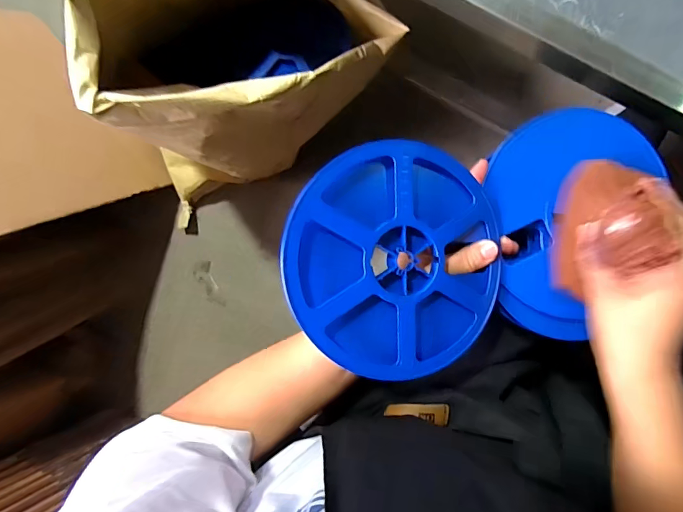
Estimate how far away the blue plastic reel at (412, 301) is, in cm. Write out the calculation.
Opposite edges: (395, 138), (395, 380)
Actual size ≈ 18.4 cm
Apparent size = 380 − 138 = 242 px
Focal length ≈ 420 px
Distance from the camera = focal length × actual size ÷ apparent size = 420 × 18.4 ÷ 242 = 31.9 cm
